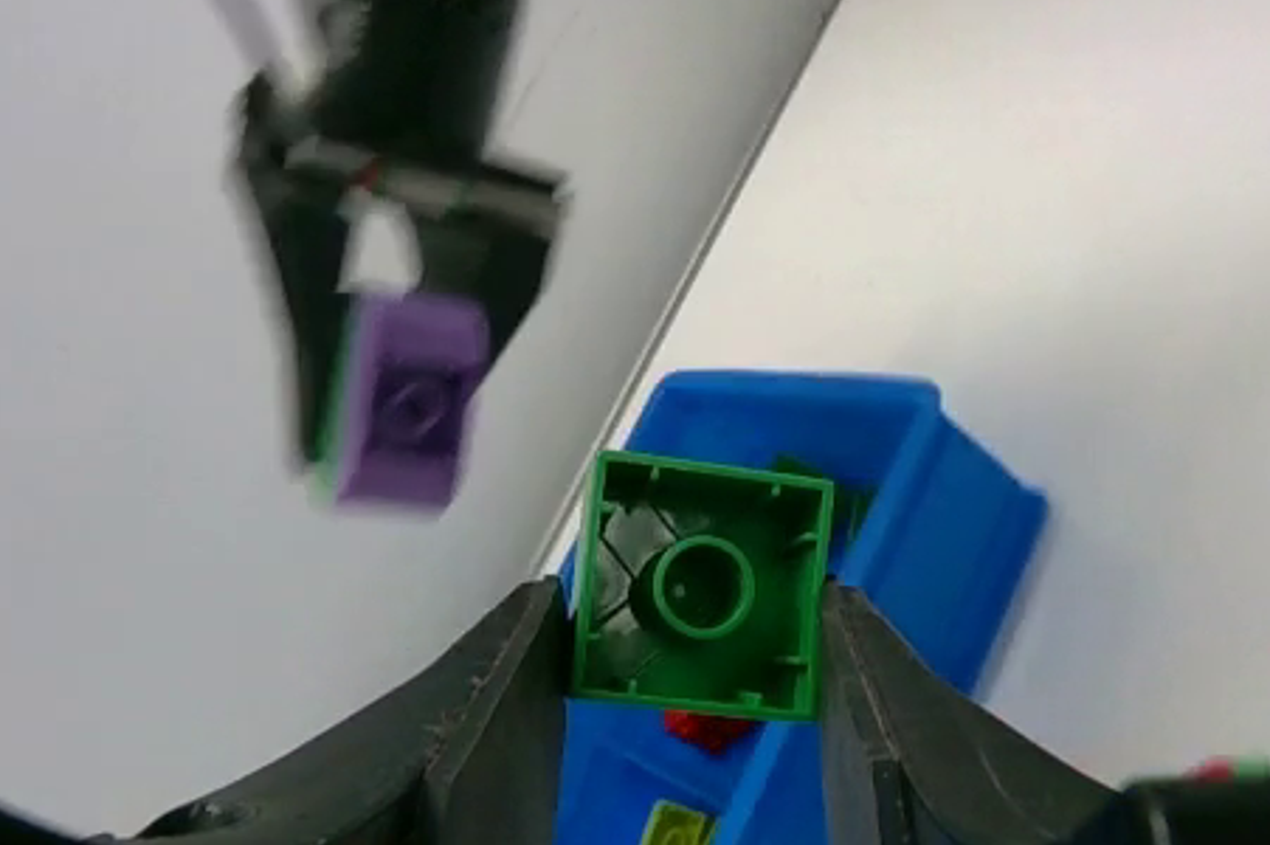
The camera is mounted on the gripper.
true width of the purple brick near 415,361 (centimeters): 4
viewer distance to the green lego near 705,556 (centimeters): 14
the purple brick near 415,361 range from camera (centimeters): 31
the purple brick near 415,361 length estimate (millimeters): 60
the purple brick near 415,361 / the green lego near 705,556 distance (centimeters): 20
